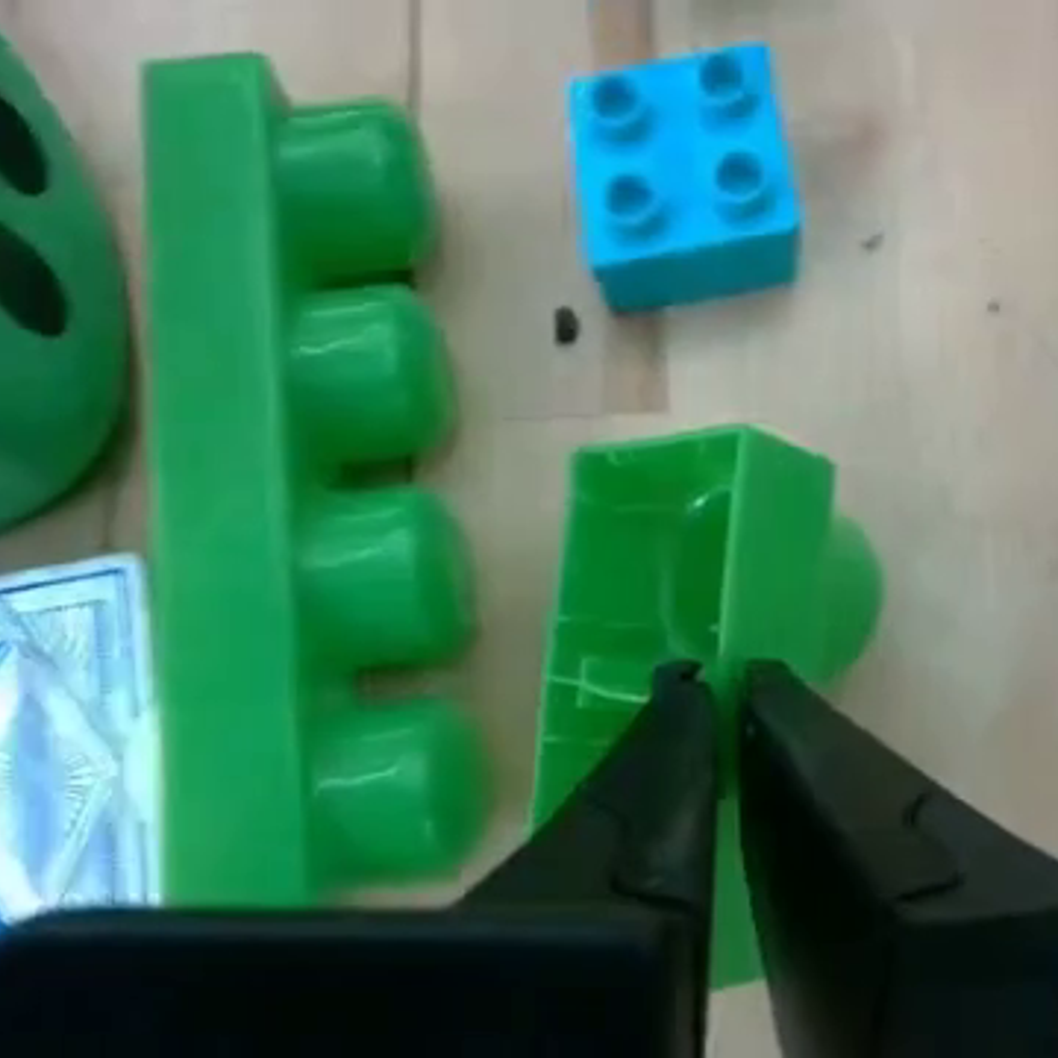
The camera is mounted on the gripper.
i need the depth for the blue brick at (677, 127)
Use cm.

13.4 cm

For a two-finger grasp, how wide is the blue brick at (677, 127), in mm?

29 mm

